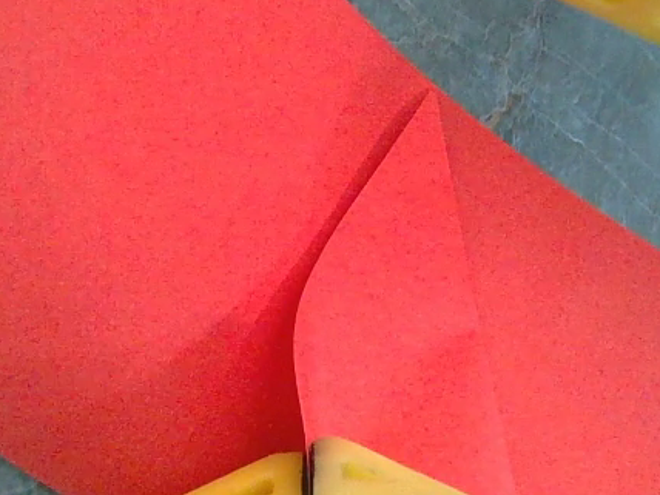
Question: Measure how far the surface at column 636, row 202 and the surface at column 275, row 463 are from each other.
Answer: about 10.9cm

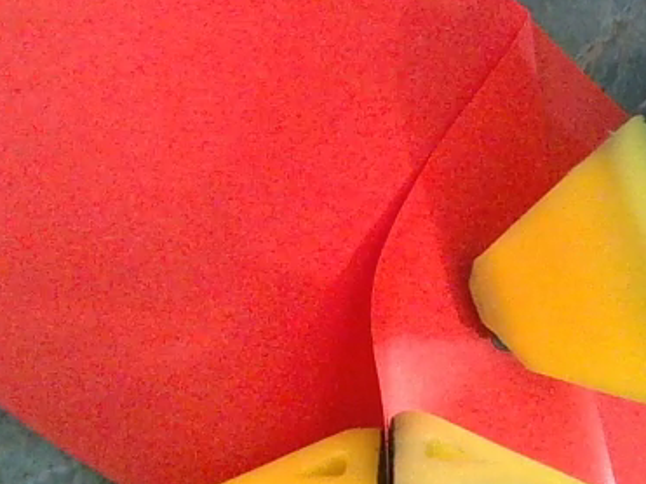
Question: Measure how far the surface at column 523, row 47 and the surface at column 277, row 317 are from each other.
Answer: about 6.2cm

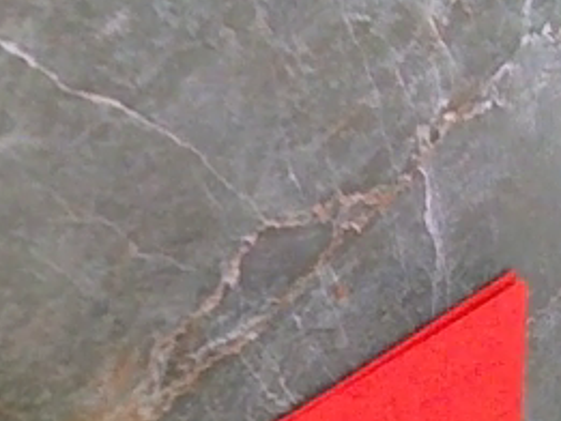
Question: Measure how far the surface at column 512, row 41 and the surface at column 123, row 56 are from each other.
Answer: about 7.6cm

